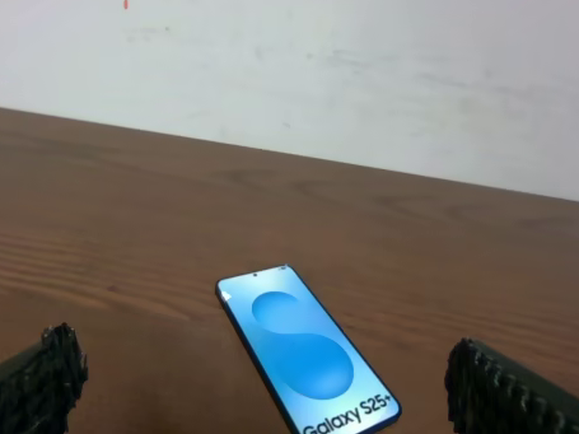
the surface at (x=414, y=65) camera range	0.564 m.
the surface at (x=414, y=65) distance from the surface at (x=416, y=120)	0.077 m.
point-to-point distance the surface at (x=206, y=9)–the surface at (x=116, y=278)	0.368 m.
